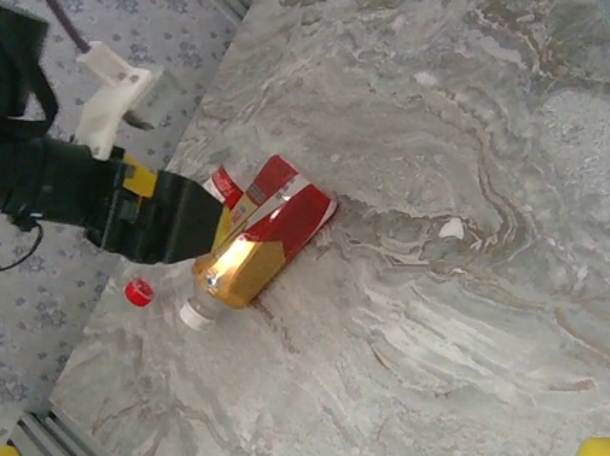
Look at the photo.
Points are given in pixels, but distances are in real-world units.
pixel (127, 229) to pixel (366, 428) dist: 216 mm
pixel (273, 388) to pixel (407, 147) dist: 243 mm
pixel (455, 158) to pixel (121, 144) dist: 564 mm
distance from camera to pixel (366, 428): 386 mm
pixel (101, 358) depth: 686 mm
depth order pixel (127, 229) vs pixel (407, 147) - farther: pixel (407, 147)
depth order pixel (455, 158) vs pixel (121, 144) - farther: pixel (121, 144)
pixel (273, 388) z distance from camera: 464 mm
